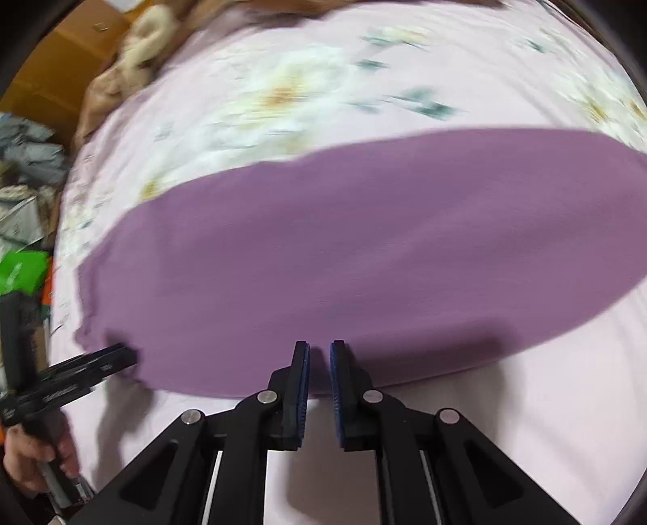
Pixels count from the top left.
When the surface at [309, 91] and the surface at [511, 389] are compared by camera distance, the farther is the surface at [309, 91].
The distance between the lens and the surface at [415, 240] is 124 mm.
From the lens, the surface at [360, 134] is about 170 mm away.
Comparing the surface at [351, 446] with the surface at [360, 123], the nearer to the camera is the surface at [351, 446].
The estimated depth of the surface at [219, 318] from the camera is 159 mm.
